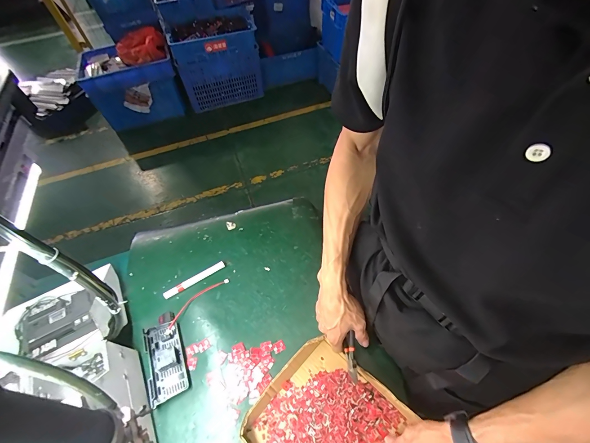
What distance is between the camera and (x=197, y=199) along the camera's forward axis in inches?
69.10

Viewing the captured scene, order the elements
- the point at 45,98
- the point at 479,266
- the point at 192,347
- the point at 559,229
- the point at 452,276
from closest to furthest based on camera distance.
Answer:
the point at 559,229 < the point at 479,266 < the point at 452,276 < the point at 192,347 < the point at 45,98

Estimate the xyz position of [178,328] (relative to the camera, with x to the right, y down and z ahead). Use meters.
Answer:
(-0.249, 0.230, 0.597)

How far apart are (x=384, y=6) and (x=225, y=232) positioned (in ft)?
1.983

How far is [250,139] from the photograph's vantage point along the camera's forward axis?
6.606 feet

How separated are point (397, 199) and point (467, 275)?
0.105 meters

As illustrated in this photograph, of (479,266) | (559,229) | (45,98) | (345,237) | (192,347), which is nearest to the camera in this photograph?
(559,229)

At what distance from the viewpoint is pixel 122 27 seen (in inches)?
65.47

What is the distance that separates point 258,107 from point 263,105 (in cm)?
4.3

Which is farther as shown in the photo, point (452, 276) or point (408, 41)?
point (452, 276)

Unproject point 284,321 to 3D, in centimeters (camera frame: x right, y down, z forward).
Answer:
(-2.3, 21.6, 60.6)

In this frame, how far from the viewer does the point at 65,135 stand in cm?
194.5

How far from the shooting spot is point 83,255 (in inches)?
58.15

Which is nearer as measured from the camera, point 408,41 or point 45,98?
point 408,41

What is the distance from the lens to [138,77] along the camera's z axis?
184.1 centimetres

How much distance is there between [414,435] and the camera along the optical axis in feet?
1.316

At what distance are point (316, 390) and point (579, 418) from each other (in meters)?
0.364

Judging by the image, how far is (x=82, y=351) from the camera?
1.565ft

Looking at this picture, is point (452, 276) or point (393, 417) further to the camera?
point (393, 417)

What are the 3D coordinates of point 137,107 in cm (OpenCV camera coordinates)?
(-112.1, -81.1, 198.4)

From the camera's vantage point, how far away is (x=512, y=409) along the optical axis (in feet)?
1.130

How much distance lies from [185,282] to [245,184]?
120.9 cm

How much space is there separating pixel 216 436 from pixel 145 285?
1.171ft
